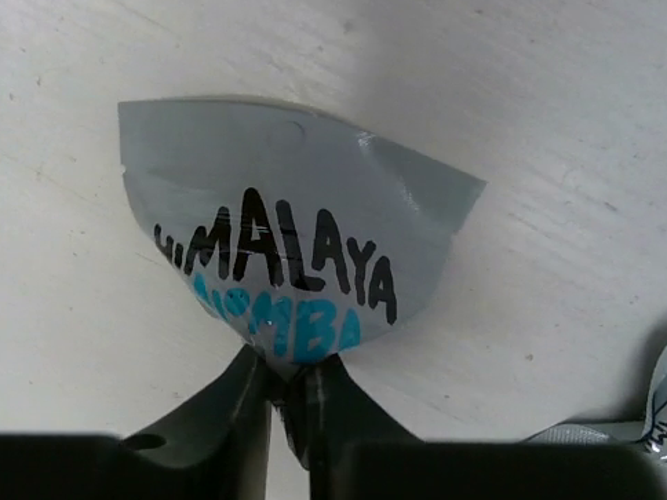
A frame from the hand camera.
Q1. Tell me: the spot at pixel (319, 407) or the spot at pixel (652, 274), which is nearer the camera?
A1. the spot at pixel (319, 407)

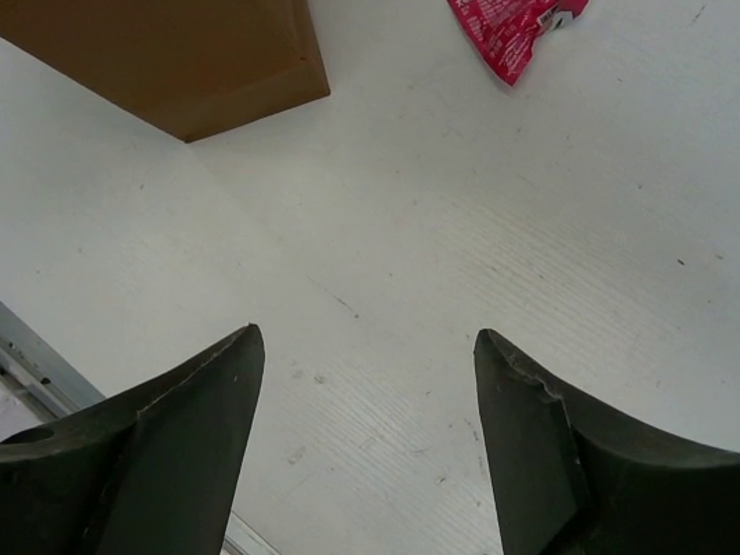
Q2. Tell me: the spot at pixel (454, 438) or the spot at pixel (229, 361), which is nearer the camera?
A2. the spot at pixel (229, 361)

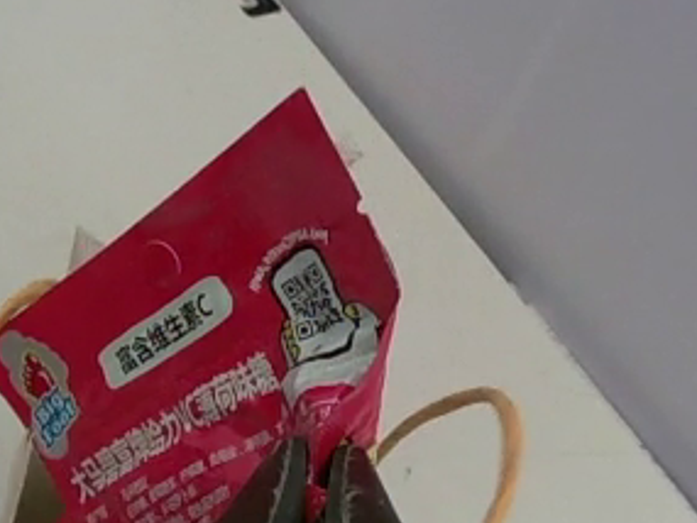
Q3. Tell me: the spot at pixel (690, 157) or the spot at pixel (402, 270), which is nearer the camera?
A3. the spot at pixel (690, 157)

